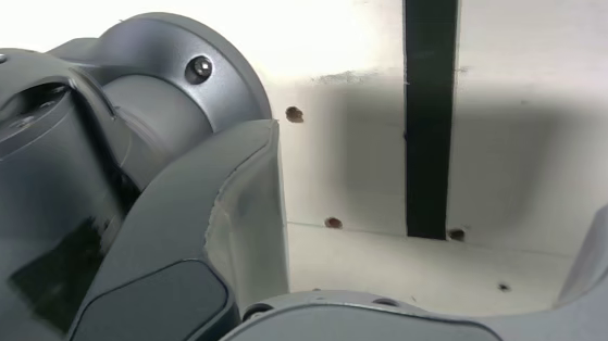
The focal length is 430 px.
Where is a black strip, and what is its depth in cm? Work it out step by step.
Pixel: (431, 75)
Opposite edges: (405, 76), (455, 78)
Size in the image = √((455 − 405)² + (78 − 76)²) = 50 px
True size ≈ 2.0 cm
Depth = focal length × true size ÷ size in the image = 430 × 2.0 ÷ 50 = 17.2 cm
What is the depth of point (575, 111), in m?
0.164
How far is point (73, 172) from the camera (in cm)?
13.2
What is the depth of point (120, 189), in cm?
15.3
